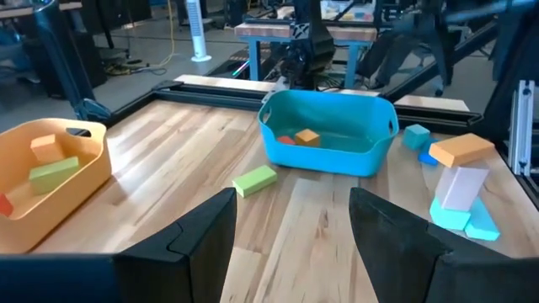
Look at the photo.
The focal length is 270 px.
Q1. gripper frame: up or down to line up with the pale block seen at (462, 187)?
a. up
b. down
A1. b

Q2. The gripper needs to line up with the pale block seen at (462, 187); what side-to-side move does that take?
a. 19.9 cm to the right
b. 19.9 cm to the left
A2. a

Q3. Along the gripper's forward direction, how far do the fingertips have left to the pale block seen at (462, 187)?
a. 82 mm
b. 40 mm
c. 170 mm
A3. c

